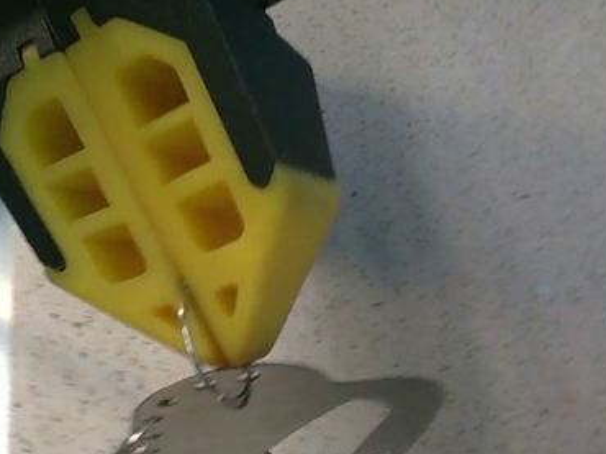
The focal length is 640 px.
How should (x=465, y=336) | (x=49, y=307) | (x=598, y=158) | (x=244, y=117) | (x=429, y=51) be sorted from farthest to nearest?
(x=429, y=51), (x=598, y=158), (x=465, y=336), (x=49, y=307), (x=244, y=117)

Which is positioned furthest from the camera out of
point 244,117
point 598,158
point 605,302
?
point 598,158

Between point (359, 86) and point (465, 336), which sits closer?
point (465, 336)

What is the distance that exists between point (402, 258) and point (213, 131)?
0.267 m

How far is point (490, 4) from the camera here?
1.661 ft

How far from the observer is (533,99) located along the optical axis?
1.474 feet

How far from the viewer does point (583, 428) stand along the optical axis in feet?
1.030

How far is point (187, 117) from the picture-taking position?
103mm

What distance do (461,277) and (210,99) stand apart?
0.279 meters

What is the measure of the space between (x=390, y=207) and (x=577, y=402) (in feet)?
0.470

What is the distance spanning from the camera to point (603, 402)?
0.324m

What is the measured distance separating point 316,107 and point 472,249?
256 millimetres

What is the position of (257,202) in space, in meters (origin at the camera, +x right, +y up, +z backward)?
(-0.007, 0.004, -0.105)

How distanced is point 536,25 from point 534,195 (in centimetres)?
16.7

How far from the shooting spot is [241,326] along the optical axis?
113 millimetres

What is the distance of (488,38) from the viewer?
0.481 meters

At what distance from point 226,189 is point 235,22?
0.027 m

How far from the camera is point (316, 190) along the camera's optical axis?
11.3 centimetres

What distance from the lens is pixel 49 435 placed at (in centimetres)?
27.6

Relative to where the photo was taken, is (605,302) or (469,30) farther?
(469,30)

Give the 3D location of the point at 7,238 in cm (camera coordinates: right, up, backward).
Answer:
(-15.9, -0.6, -33.6)

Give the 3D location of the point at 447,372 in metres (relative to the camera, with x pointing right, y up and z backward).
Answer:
(0.073, -0.073, -0.322)

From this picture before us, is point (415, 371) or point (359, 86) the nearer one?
point (415, 371)
